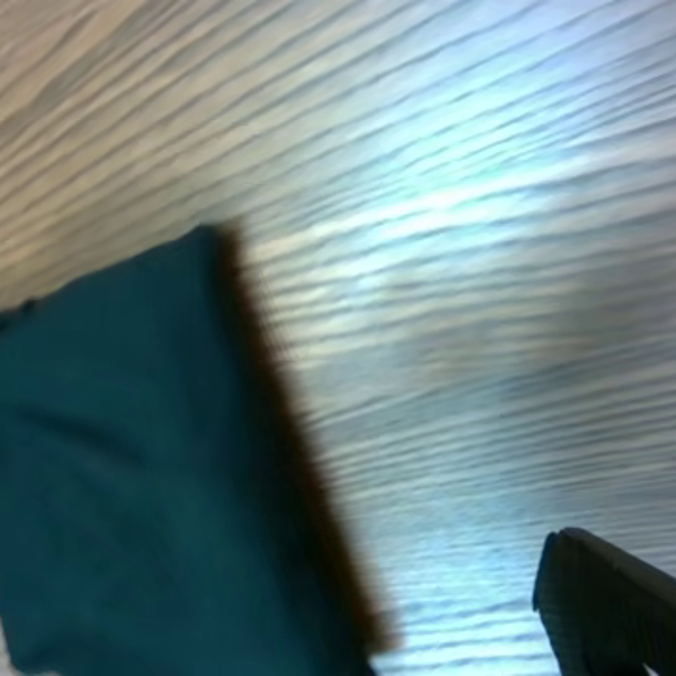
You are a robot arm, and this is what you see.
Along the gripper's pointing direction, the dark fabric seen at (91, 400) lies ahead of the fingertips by 0.148 m.
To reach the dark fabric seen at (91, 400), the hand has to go left.
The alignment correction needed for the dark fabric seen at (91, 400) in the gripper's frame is 0.069 m left and 0.059 m down.
